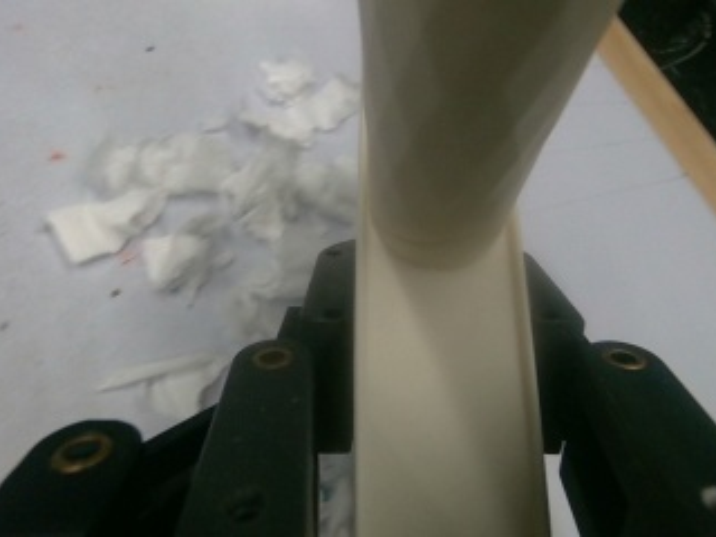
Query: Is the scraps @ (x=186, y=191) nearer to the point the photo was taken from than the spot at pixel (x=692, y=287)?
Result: Yes.
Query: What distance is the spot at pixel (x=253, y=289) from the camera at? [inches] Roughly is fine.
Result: Approximately 6 inches.
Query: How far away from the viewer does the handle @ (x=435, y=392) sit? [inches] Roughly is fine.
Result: Around 3 inches.
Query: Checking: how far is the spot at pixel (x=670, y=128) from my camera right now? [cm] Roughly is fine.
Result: It's about 33 centimeters away.
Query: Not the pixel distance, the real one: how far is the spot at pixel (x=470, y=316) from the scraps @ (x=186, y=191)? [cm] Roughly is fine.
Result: Around 13 centimeters.
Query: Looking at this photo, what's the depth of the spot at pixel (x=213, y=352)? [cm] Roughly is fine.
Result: About 15 centimeters.
